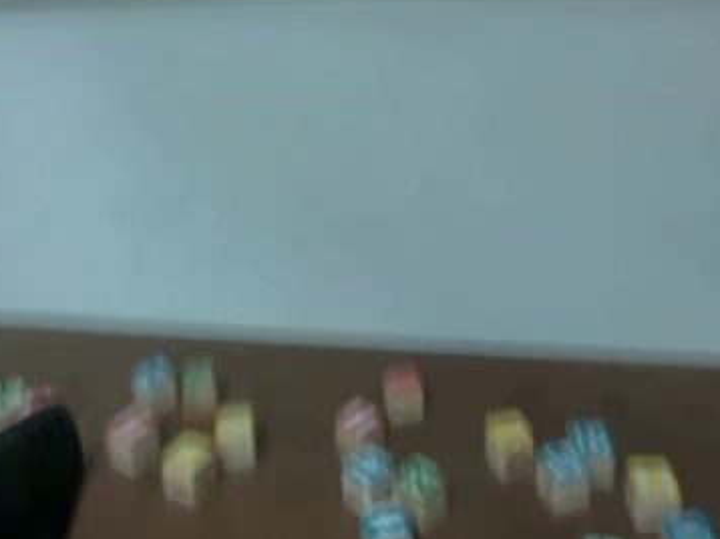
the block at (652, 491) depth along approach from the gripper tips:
0.267 m
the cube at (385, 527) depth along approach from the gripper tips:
0.235 m
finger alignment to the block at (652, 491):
right: 0.179 m, down: 0.298 m
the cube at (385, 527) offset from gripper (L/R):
left: 0.010 m
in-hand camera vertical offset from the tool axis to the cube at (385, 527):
down: 0.297 m
